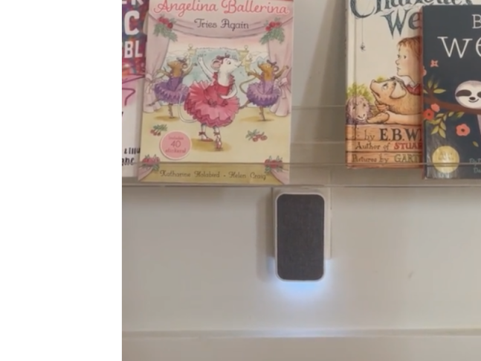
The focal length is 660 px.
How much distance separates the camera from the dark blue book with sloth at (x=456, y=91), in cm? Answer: 68.5 cm.
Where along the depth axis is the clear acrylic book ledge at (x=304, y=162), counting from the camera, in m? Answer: 0.733 m.
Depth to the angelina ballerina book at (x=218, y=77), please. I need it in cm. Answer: 70.1 cm.
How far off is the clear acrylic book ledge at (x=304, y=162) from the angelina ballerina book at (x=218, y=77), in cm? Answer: 13.3 cm.
